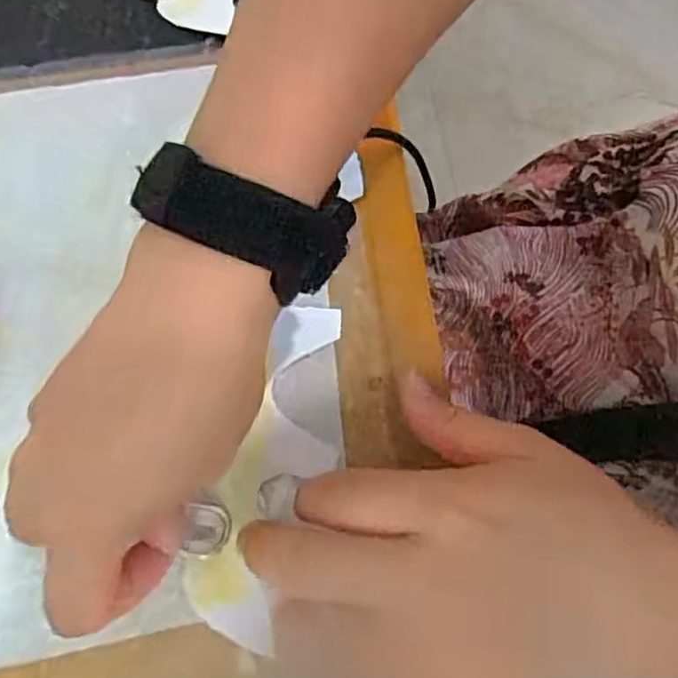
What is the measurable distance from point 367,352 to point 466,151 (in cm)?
106.4

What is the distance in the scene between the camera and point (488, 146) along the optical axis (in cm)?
127.8

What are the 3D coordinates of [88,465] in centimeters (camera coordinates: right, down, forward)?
(-6.8, 3.2, 22.3)

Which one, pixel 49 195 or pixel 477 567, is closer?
pixel 477 567

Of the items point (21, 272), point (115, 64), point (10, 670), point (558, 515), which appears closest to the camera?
point (558, 515)

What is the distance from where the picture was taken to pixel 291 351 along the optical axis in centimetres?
30.9

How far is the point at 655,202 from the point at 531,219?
0.106 meters

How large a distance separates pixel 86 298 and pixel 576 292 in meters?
0.280

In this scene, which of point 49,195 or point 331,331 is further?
point 49,195

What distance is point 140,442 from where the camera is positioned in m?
0.218

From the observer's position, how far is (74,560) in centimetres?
23.7

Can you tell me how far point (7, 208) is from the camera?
1.175 ft

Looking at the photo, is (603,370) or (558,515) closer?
(558,515)

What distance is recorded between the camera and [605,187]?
0.426 metres

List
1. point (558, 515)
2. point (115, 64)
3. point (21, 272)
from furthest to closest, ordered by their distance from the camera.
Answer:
point (115, 64) > point (21, 272) > point (558, 515)

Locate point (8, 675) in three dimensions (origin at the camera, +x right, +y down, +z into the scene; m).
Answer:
(-0.109, 0.111, 0.295)

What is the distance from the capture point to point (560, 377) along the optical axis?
0.410 meters

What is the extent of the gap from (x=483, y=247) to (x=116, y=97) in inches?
9.10

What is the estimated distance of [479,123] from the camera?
1.256m

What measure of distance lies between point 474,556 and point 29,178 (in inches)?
11.05

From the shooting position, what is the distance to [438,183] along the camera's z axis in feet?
4.239

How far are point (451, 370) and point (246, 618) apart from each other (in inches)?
8.60

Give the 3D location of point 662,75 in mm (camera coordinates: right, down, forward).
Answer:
(730, -588, 1362)
